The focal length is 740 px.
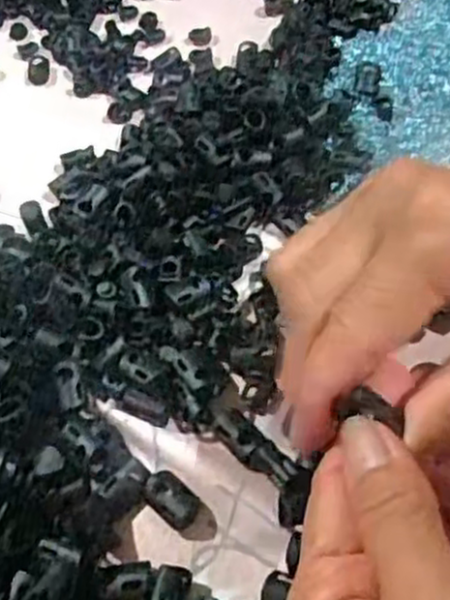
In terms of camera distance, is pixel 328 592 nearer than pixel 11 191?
Yes

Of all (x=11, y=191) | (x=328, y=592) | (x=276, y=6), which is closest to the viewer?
(x=328, y=592)

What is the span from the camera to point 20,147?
0.425 meters

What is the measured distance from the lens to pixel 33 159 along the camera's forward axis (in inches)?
16.37

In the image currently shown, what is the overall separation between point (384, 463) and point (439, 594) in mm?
41

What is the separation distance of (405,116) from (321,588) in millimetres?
245

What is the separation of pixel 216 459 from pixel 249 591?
0.152 feet

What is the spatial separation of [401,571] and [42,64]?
1.231 feet

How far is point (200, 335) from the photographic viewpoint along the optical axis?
1.064 ft

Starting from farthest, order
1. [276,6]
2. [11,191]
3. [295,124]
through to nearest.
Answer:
1. [276,6]
2. [11,191]
3. [295,124]

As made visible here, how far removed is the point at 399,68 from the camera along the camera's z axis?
396 mm

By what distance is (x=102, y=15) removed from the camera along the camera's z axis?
485mm

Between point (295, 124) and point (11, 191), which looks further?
point (11, 191)

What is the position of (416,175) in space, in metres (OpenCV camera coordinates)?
(0.060, -0.039, 0.230)

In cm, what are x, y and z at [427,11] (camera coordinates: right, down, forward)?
(12.1, -17.2, 42.2)

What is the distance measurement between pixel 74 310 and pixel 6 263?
46mm

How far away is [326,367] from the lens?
23.2cm

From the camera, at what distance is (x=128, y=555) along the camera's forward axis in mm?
292

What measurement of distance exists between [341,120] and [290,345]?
0.541ft

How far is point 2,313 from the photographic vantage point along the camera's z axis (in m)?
0.334

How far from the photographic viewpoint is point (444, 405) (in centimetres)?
23.1

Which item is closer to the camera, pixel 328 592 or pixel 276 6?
pixel 328 592

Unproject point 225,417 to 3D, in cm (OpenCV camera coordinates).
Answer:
(0.0, 4.4, 30.5)
